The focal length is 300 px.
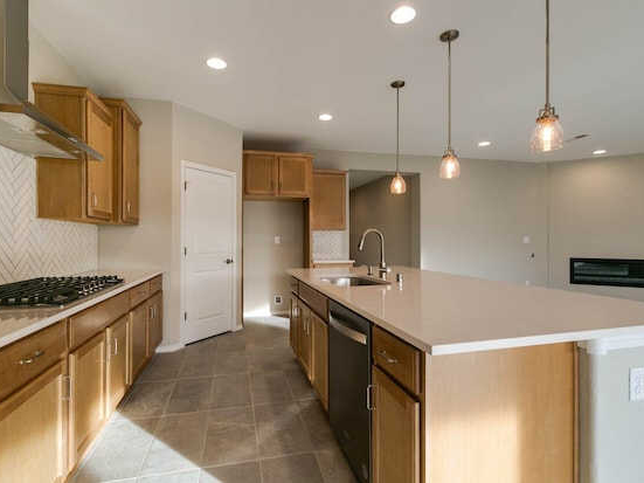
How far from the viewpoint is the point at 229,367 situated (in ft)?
9.12

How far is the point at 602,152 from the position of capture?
539cm

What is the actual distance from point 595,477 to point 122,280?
108 inches

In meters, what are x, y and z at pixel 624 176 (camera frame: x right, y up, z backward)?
(5.36, 1.16, -5.54)

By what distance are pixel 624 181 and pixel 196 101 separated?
23.4ft

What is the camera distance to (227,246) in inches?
151

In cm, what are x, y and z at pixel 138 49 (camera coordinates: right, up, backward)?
(-147, 153, -234)

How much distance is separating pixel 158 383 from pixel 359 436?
189 centimetres

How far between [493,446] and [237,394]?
1.83 meters

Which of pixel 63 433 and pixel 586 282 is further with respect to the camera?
pixel 586 282

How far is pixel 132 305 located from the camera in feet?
7.40

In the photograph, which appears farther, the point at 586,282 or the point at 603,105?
the point at 586,282

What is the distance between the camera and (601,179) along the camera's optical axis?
5685mm

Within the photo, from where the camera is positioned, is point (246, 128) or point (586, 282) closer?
point (246, 128)

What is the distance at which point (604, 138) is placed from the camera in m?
4.65

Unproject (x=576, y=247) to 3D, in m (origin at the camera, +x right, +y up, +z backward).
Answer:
(4.78, -0.12, -5.84)

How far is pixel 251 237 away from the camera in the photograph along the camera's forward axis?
478 centimetres

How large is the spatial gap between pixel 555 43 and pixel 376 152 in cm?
311

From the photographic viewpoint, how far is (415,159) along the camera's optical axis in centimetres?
555

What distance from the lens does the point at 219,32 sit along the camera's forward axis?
214 centimetres

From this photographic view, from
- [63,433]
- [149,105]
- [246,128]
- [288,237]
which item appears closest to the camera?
[63,433]

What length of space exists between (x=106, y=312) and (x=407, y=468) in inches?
71.5

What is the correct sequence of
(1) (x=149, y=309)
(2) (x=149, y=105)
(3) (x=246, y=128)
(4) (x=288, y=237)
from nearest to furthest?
(1) (x=149, y=309) < (2) (x=149, y=105) < (3) (x=246, y=128) < (4) (x=288, y=237)
